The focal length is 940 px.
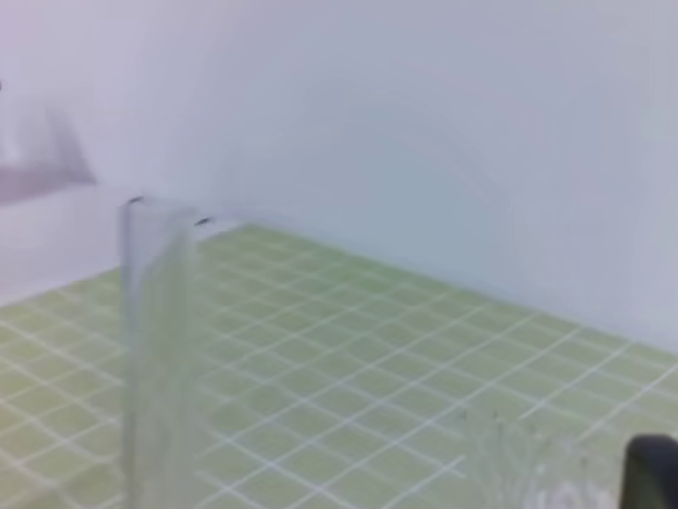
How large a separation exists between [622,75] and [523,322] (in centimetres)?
23.7

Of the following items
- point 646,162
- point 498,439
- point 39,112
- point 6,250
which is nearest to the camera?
point 498,439

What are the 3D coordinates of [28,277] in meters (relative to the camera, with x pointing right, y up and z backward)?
(-0.340, -0.025, -1.032)

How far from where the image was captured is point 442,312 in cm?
90.4

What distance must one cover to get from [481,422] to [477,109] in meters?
0.32

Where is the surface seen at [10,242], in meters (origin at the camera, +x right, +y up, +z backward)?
(-0.396, 0.014, -1.139)

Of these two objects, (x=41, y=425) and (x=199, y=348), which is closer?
(x=41, y=425)

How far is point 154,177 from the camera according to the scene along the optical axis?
1293 mm

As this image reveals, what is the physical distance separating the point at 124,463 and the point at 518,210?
43.7 centimetres

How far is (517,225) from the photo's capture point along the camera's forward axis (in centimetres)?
89.7

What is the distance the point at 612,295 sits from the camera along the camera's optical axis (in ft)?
2.78

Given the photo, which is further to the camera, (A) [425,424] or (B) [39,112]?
(B) [39,112]

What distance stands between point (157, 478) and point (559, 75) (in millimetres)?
474

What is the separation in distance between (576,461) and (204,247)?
0.57 metres

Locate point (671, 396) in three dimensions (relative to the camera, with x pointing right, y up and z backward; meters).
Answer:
(0.260, -0.112, -0.743)

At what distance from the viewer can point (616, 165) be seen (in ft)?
2.66

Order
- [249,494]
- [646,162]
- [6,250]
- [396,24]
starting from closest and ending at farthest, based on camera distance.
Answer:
[249,494] → [646,162] → [396,24] → [6,250]

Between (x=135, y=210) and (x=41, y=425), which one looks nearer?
(x=41, y=425)

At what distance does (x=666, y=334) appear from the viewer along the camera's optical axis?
0.82 m

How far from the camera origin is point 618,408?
0.72 metres

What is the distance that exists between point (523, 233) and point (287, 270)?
26.2cm

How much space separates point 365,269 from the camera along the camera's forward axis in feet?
3.34

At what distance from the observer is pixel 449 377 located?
0.78 meters
